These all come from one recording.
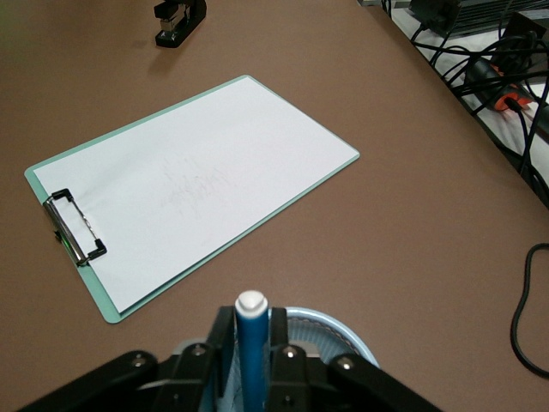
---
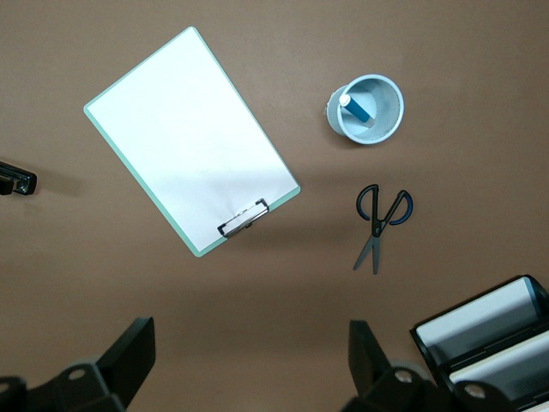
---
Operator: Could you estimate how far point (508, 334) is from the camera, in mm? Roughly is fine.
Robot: 580
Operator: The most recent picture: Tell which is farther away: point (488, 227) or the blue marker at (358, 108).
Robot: point (488, 227)
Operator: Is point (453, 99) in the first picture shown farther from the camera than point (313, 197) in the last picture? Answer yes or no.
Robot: No
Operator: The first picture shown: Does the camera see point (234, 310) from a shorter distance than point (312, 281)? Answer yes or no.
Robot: Yes
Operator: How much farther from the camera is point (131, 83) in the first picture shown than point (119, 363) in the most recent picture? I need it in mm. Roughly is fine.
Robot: 354
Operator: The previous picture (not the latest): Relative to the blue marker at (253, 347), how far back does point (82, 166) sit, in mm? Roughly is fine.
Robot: 213
